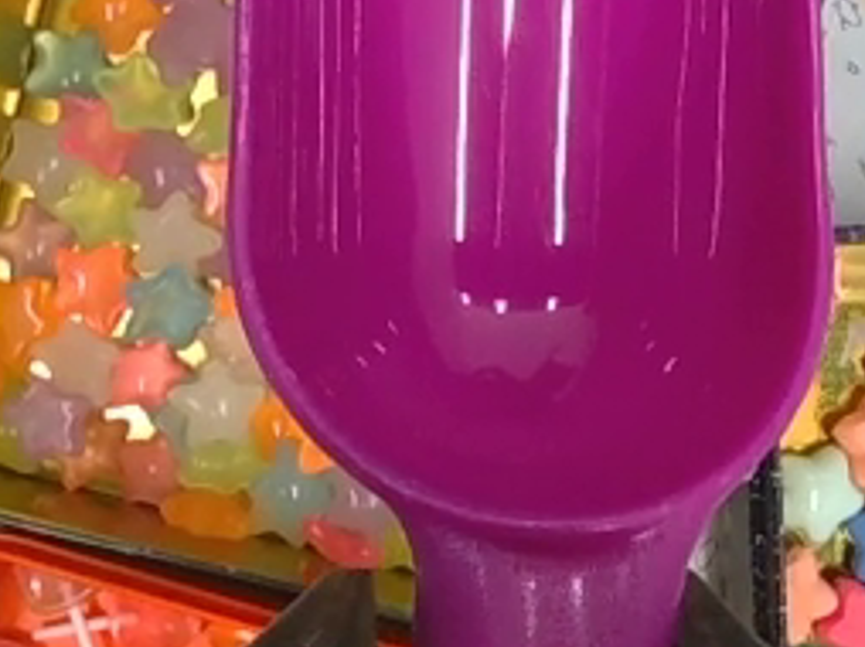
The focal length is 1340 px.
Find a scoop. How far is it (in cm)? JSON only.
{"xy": [532, 226], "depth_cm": 15.2}
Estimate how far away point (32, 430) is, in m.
0.312
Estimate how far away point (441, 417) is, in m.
0.137
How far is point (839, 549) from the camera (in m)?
0.335
